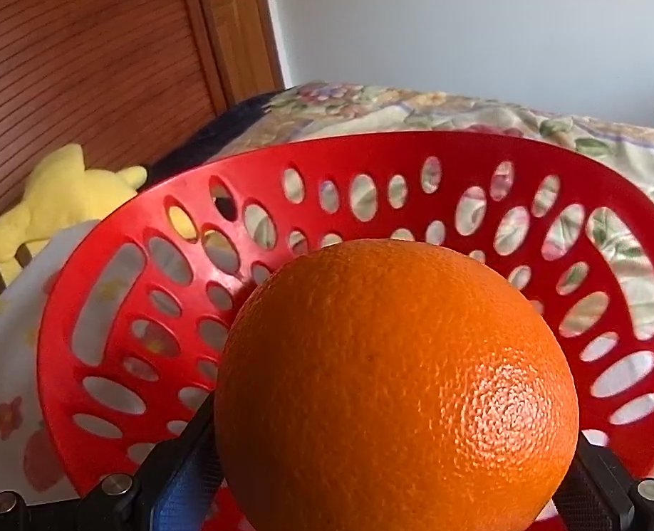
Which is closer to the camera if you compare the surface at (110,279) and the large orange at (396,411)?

the large orange at (396,411)

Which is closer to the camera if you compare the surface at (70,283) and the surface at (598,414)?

the surface at (598,414)

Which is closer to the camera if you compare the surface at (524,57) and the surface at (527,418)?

the surface at (527,418)

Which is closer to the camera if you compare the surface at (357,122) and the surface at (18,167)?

the surface at (18,167)

